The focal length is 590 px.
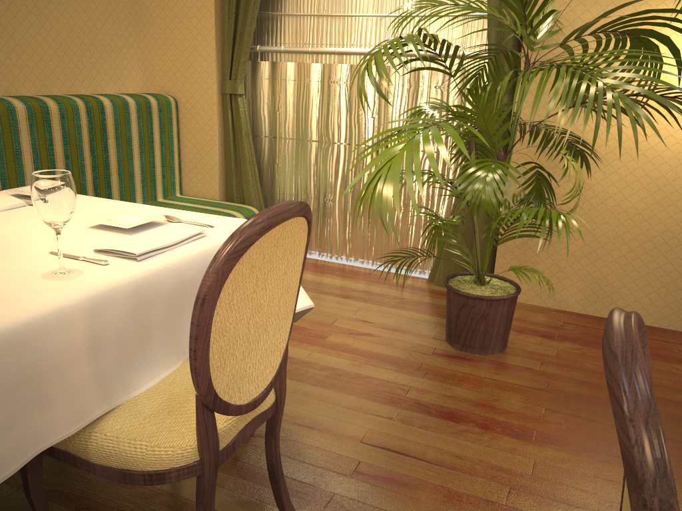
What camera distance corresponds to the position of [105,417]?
127 cm

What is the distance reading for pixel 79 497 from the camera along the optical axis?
1714mm

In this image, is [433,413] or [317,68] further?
[317,68]

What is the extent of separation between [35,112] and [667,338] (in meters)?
3.36

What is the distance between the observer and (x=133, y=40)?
3716mm

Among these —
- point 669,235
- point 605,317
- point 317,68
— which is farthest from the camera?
point 317,68

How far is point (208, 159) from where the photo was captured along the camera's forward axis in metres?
3.96

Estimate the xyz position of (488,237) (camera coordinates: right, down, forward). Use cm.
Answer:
(63, -8, 252)

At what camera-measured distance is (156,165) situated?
3819mm

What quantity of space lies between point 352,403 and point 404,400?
8.1 inches

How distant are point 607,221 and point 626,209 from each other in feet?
0.35

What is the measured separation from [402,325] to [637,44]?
160 centimetres

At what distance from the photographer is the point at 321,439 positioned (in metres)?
2.03

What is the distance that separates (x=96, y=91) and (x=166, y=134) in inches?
19.8

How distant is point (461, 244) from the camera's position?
9.01ft

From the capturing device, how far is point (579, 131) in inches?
118

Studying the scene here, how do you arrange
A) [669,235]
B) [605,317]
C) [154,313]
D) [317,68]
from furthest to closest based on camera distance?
[317,68] > [605,317] > [669,235] > [154,313]

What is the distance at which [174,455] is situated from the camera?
1.22 m

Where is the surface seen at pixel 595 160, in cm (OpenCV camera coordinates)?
(129, -48, 300)

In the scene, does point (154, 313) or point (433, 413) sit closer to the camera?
point (154, 313)

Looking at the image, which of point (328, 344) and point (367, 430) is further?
point (328, 344)

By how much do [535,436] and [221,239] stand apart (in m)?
1.31

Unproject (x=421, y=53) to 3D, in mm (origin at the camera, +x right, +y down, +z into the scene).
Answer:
(459, -1156, 3378)
